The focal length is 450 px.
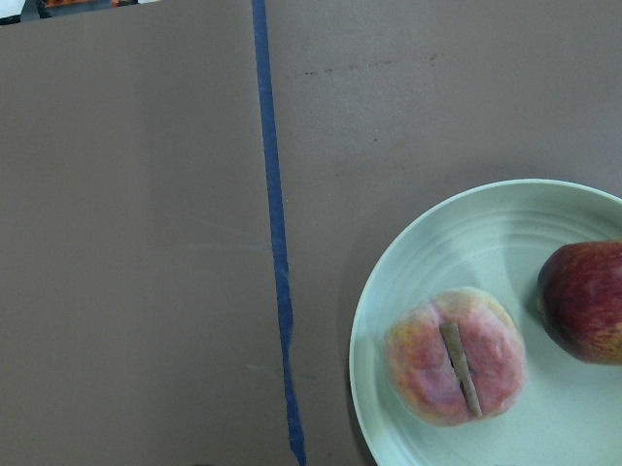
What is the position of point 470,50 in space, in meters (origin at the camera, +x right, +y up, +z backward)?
(0.116, 0.132, -0.329)

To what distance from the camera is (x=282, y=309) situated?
314 millimetres

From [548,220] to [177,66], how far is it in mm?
291

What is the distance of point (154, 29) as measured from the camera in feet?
1.16

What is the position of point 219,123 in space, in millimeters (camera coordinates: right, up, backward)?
(-70, 81, -337)

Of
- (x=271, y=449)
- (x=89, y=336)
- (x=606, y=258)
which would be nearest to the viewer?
(x=606, y=258)

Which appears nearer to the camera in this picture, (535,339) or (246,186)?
(535,339)

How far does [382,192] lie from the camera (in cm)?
31.9

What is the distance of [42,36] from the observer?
0.36m

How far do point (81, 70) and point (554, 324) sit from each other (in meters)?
0.38

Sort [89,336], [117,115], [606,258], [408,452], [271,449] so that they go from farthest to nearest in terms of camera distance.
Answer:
[117,115], [89,336], [271,449], [408,452], [606,258]

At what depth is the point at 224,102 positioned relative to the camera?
13.35 inches

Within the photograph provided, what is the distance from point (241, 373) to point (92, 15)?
1.000ft

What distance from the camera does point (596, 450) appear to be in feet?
0.92

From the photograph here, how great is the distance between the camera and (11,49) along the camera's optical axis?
1.186 feet

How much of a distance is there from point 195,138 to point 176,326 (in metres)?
0.14

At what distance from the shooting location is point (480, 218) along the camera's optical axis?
0.972 ft

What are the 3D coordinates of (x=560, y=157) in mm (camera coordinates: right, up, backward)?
(173, 51, -313)

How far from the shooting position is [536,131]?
12.46 inches

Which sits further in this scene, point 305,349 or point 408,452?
point 305,349

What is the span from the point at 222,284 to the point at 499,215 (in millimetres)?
195

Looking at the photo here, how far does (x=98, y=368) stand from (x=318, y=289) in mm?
166
